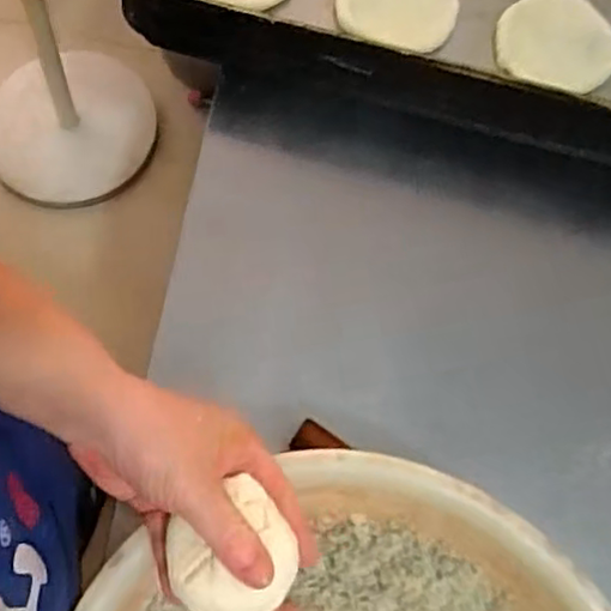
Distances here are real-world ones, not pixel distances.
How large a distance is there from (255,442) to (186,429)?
0.046 metres

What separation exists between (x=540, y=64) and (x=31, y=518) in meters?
0.527

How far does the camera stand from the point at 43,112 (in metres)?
1.433

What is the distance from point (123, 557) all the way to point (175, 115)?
1.319 metres

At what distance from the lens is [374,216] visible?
0.729m

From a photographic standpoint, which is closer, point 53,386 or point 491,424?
point 53,386

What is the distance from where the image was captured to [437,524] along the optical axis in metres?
0.505

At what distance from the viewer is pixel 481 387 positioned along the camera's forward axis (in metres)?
0.637

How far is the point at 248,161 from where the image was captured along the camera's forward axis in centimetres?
71.5

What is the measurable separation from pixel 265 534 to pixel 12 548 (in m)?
0.127

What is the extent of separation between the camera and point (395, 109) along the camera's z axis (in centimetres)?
67.1

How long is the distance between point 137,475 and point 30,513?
5.9cm

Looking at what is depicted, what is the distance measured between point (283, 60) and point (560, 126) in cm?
22.7

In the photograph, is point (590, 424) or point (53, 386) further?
point (590, 424)

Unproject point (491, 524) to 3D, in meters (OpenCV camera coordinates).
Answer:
(0.101, 0.119, 0.490)

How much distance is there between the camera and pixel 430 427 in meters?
0.636

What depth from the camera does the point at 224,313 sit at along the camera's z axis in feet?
2.472

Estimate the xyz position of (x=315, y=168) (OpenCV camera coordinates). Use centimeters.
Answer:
(0.9, -12.9, 71.6)

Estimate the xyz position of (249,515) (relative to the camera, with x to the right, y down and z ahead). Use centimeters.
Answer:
(-3.2, 10.7, 42.8)

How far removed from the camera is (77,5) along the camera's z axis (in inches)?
54.87

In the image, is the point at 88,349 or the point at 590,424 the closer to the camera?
the point at 88,349
